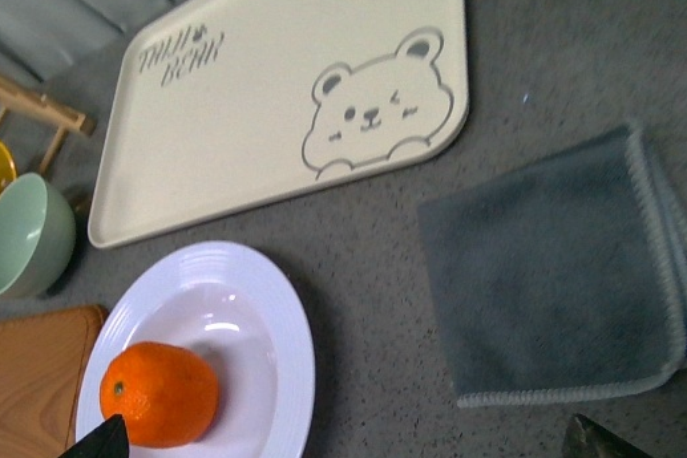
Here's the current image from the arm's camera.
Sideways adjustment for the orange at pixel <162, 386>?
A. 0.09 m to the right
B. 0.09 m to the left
B. 0.09 m to the left

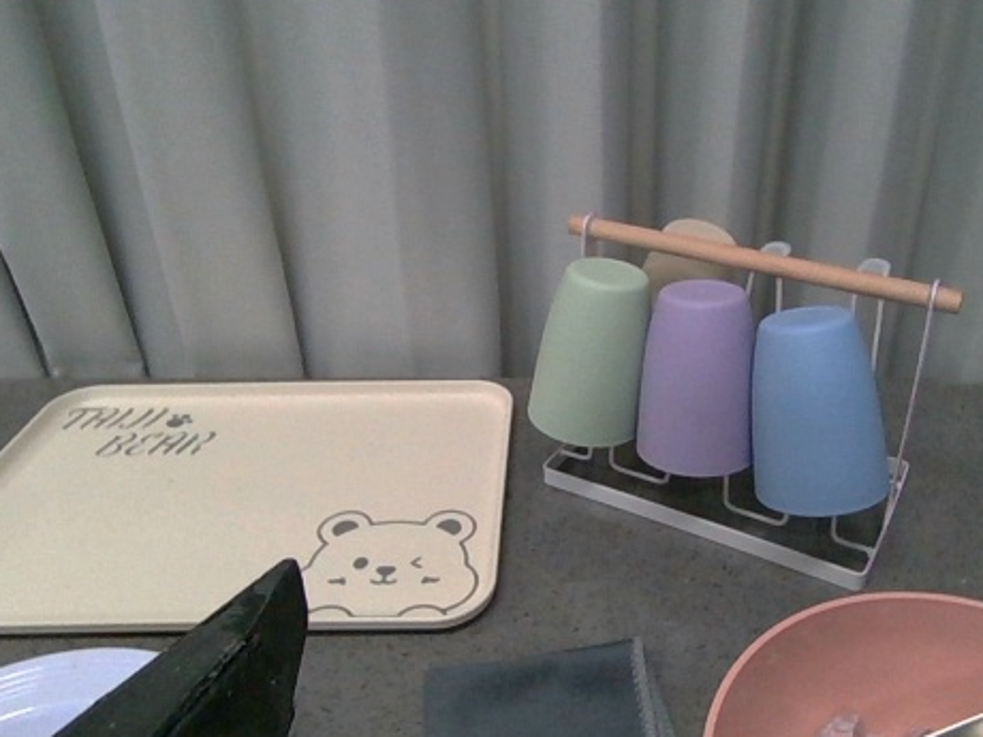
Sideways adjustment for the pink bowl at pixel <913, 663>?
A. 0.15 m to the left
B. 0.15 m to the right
B. 0.15 m to the right

